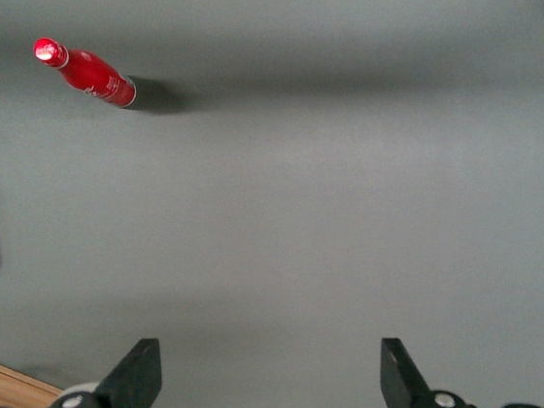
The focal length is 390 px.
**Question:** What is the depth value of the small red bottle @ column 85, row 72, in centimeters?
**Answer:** 43.6

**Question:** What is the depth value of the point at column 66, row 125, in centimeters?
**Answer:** 58.4

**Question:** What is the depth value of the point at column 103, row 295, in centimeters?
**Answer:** 62.1

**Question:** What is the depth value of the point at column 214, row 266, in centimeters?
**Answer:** 61.2

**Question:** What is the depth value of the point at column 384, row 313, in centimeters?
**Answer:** 61.6

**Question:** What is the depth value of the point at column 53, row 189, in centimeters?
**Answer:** 60.2

